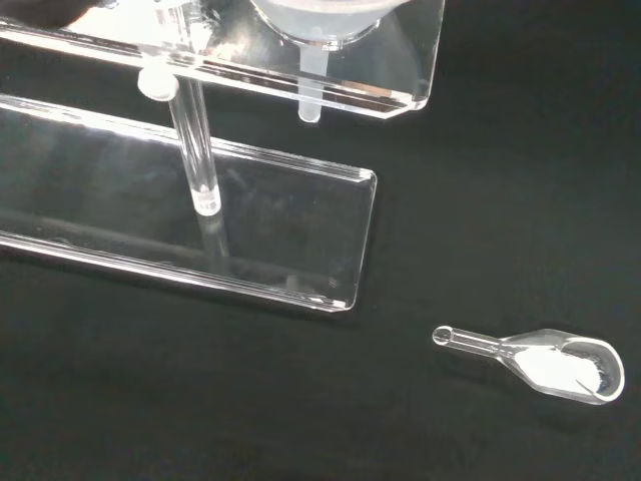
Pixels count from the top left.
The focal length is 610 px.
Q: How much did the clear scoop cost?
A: The photo can't show what the scoop cost.
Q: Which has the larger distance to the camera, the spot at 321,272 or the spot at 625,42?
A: spot at 625,42
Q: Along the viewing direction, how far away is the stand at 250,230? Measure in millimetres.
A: 378
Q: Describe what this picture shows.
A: A clear plastic rack holds a test tube and a whitish funnel at the top of the picture, while a small clear scoop with white material in it lies on a dark surface at the lower right.
